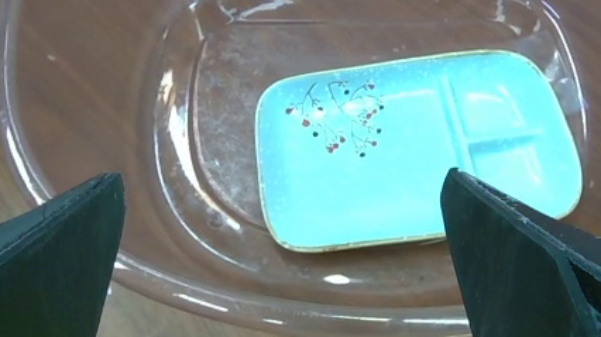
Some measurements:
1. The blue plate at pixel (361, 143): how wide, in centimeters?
13.5
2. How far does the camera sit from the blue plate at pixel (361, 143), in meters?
0.413
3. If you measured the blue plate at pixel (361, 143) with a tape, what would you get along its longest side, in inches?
8.7
